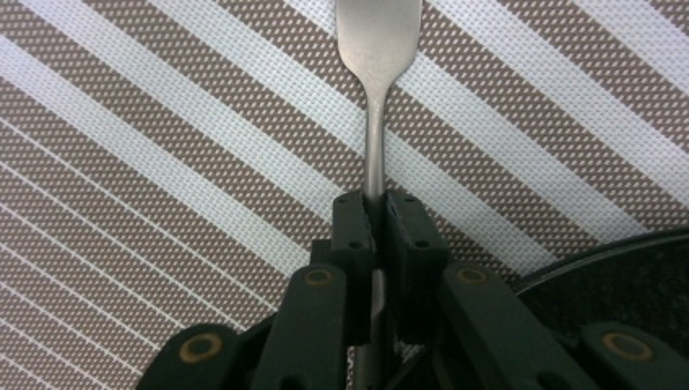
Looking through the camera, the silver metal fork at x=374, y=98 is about 4 inches away.
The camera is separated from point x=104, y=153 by 5 inches.
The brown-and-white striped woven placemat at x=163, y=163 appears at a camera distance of 5 inches.
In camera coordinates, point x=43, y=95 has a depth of 5 inches.
